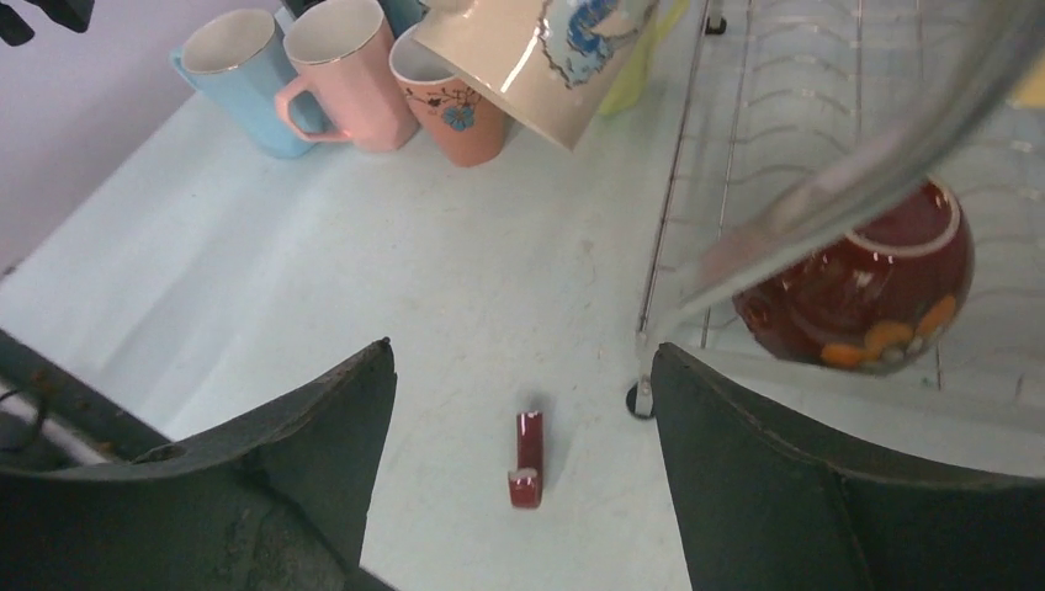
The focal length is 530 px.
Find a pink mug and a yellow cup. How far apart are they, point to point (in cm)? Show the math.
Pink mug: at (339, 37), depth ≈ 42.7 cm
Yellow cup: at (625, 101), depth ≈ 46.1 cm
Difference across the image ≈ 24.0 cm
Depth difference = 46.1 − 42.7 = 3.4 cm
Total distance = √(difference across the image² + depth difference²) = √(24.0² + 3.4²) = 24.2 cm
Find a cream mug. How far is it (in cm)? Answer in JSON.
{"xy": [539, 52], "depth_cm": 22.3}
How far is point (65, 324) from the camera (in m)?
0.461
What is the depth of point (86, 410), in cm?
41.4
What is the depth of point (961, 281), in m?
0.240
